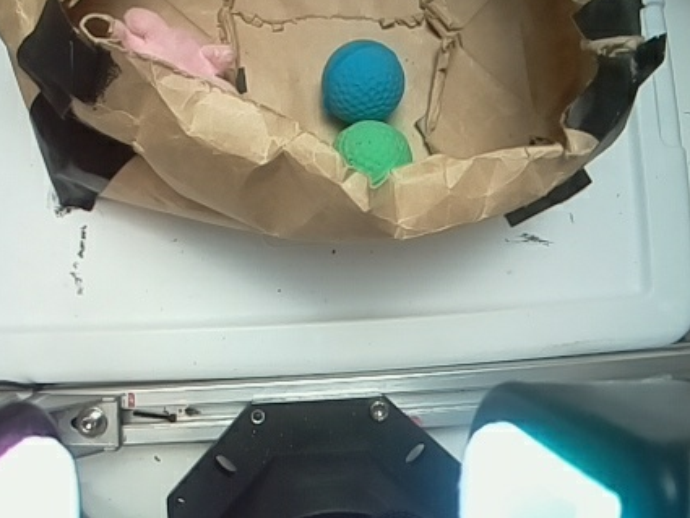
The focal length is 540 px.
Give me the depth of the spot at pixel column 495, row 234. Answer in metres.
Estimated at 0.307 metres.

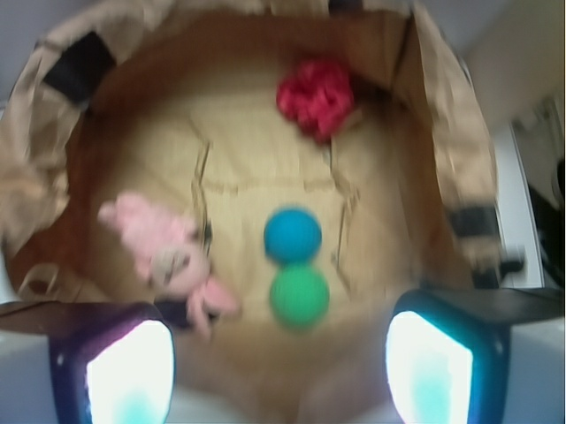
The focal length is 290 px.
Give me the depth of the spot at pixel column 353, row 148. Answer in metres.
Estimated at 0.230 metres.

